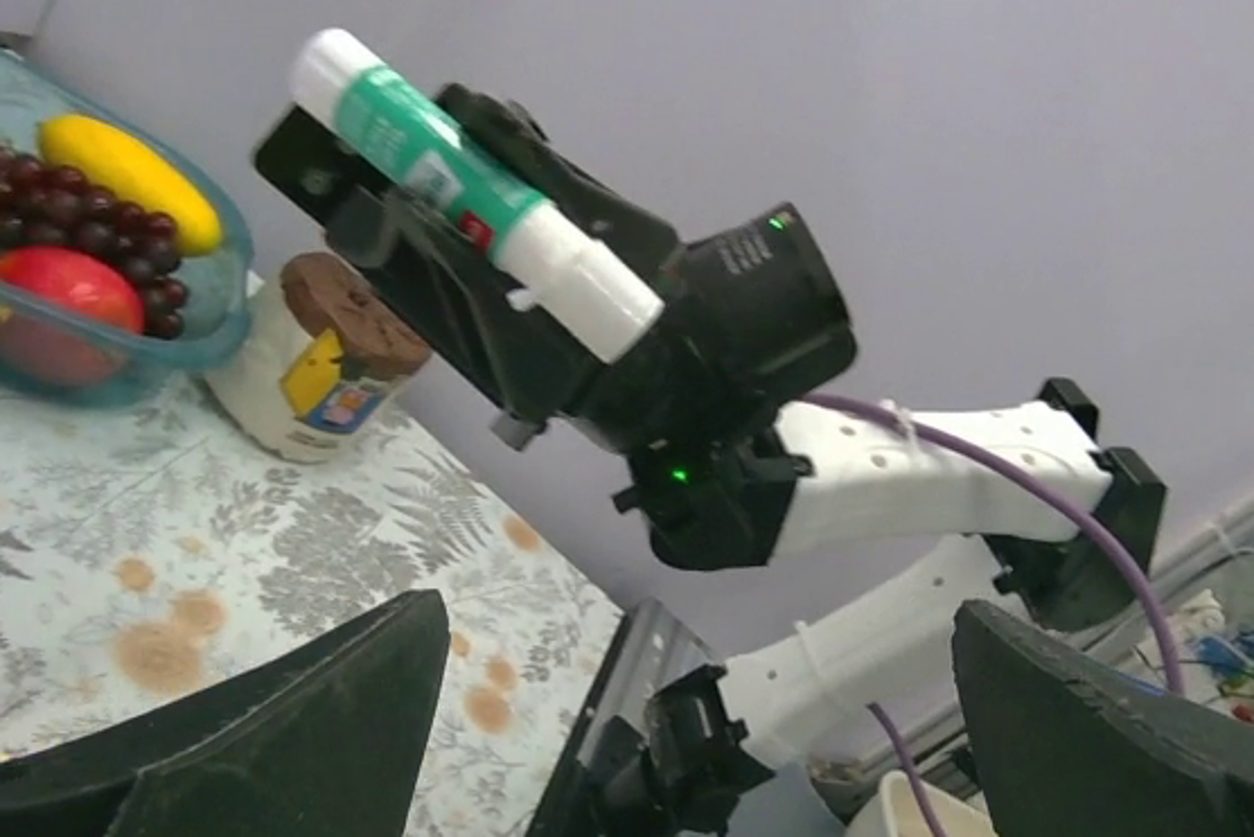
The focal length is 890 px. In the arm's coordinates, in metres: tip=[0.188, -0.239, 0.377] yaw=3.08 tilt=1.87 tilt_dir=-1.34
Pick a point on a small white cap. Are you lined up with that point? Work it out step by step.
Small white cap: at (332, 57)
Going straight down, the gripper lands: below the picture
Offset right in the picture ≈ -0.116 m
Offset up in the picture ≈ 0.085 m
Picture right, in the arm's axes = (cos(yaw), sin(yaw)) = (cos(3.08), sin(3.08)) = (-0.998, 0.062)
Picture up, in the arm's axes = (-sin(yaw), cos(yaw)) = (-0.062, -0.998)
Move = offset right × picture right + offset up × picture up = -0.116 × (-0.998, 0.062) + 0.085 × (-0.062, -0.998) = (0.110, -0.092) m
Target = tip + move = (0.188, -0.239) + (0.110, -0.092) = (0.298, -0.331) m
Distance to move = √(0.110² + (-0.092)²) = 0.143 m
Lined up (within 0.02 m)? 0.143 ≥ 0.02, so no
